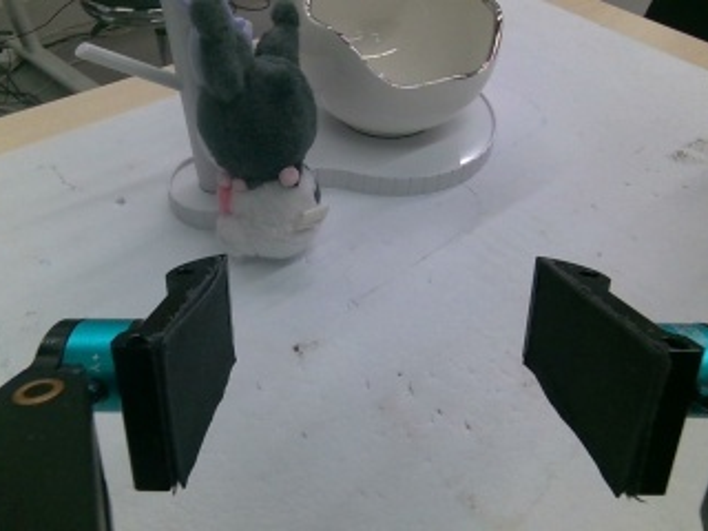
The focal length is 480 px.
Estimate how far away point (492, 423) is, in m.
0.221
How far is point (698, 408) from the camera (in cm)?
7.6
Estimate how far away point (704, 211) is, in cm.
32.4
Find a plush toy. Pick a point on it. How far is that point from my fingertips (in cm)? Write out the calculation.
Where the fingertips would meet: pixel (375, 297), depth ≈ 11.4 cm
Plush toy: pixel (257, 111), depth ≈ 21.6 cm
Forward = object depth - fingertip depth = 21.6 - 11.4 = 10.2 cm
Right of the fingertips ≈ -4.4 cm
Down from the fingertips ≈ -7.7 cm
Total distance = sqrt(forward^2 + right^2 + down^2) = sqrt(10.2^2 + (-4.4)^2 + (-7.7)^2) = 13.5 cm
